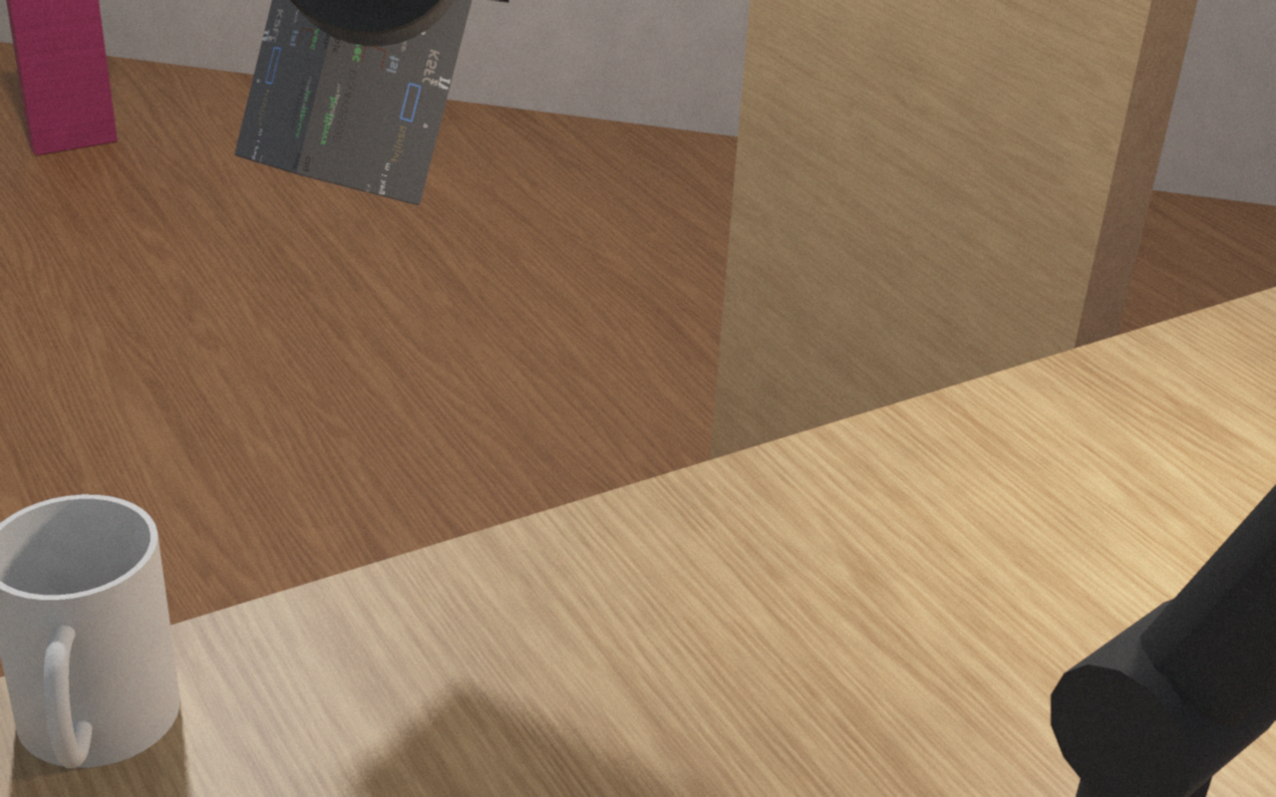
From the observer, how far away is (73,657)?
2.410 feet

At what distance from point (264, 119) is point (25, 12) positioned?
273.3cm

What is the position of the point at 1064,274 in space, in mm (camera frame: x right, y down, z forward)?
(445, -130, 1743)

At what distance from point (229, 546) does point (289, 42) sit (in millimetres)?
1691

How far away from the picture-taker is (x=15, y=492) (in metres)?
2.472

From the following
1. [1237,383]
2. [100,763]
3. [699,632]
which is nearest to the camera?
[100,763]

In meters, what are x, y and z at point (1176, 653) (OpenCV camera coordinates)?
(0.174, 0.082, 0.540)

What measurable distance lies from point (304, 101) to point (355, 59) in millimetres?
31

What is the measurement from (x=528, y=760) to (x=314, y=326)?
7.230 feet

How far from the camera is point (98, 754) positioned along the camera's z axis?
2.520ft

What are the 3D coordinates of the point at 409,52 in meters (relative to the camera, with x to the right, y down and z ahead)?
(-0.109, -0.165, 0.796)

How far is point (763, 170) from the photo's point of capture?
2.194 metres

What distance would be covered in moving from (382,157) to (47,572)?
0.253 meters

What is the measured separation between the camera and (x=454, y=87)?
3746 mm

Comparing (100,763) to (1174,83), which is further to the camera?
(1174,83)

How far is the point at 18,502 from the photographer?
96.54 inches

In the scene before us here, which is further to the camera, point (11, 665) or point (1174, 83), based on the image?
point (1174, 83)

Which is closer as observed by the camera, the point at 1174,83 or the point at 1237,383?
the point at 1237,383

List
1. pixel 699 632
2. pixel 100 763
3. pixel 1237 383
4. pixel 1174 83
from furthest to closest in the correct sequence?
pixel 1174 83 → pixel 1237 383 → pixel 699 632 → pixel 100 763

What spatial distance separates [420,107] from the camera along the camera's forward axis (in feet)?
2.647

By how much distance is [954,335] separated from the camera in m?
1.928

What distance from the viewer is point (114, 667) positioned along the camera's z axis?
0.747m

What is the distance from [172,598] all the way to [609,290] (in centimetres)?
108.2
